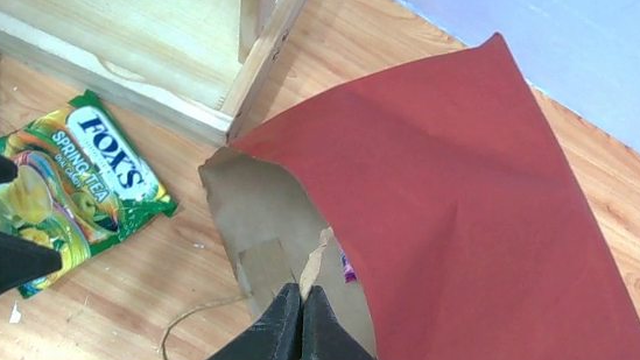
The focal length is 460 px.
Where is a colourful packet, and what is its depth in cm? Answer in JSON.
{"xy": [84, 192], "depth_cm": 38.1}
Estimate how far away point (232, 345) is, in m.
0.093
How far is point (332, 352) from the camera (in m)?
0.089
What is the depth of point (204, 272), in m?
0.414
